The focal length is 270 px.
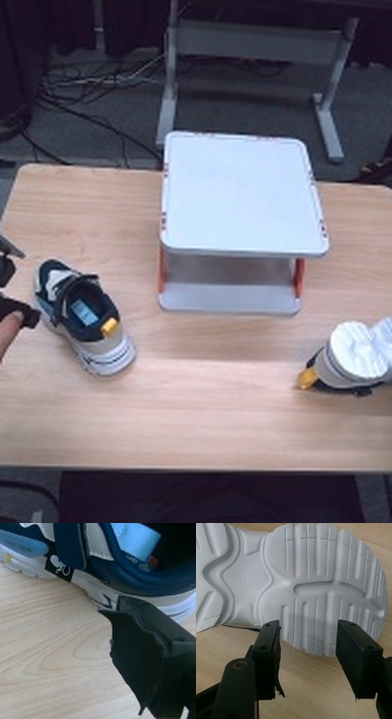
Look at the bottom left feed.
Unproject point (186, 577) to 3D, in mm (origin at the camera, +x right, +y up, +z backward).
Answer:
(45, 23, -159)

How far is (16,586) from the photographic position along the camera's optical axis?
9.02 inches

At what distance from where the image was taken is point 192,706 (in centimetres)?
8.3

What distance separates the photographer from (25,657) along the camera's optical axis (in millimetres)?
225

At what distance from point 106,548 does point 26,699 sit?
14.0cm

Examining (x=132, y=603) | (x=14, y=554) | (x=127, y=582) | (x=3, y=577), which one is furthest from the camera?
(x=3, y=577)

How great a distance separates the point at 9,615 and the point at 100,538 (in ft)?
0.36

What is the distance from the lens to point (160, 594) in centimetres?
17.1

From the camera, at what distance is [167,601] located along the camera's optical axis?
0.19 metres

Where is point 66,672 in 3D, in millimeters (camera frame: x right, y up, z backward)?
(-27, -44, -233)

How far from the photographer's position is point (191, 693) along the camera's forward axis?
0.09 meters

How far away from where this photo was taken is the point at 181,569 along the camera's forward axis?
16.0 cm

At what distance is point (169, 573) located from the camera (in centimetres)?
16.3

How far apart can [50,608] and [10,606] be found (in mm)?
35

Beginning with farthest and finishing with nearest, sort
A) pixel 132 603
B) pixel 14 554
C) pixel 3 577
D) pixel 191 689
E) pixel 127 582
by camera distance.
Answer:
pixel 3 577 > pixel 14 554 > pixel 127 582 > pixel 132 603 > pixel 191 689

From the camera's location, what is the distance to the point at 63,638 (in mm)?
234

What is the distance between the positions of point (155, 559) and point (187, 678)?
0.13m

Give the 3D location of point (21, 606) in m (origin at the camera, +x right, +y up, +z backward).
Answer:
(-0.066, 0.013, -0.228)

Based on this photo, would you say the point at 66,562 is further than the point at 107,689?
No

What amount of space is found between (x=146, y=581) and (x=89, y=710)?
12.6 centimetres

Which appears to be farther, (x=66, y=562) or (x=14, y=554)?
(x=14, y=554)

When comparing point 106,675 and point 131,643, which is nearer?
point 131,643
